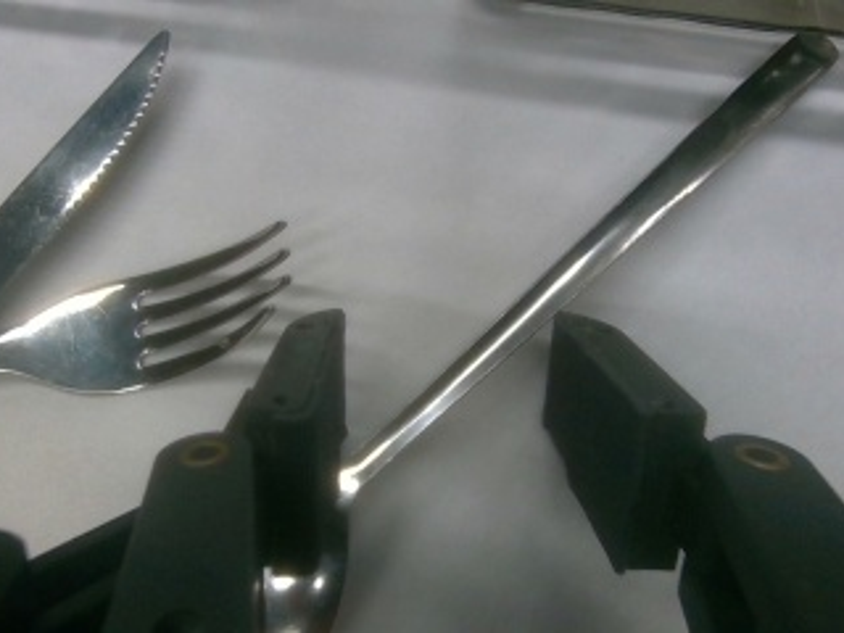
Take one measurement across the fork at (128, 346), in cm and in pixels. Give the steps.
True size ≈ 2.4 cm
Edges: (107, 285), (143, 387)
Apparent size = √((143 − 107)² + (387 − 285)²) = 108 px
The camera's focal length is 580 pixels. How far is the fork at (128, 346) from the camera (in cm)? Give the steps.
Depth = focal length × true size ÷ apparent size = 580 × 2.4 ÷ 108 = 12.9 cm
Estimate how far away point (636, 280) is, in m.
0.113
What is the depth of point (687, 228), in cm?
11.5
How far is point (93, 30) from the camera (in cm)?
14.2
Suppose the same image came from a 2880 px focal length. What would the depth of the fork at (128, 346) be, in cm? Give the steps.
Depth = focal length × true size ÷ apparent size = 2880 × 2.4 ÷ 108 = 64.0 cm
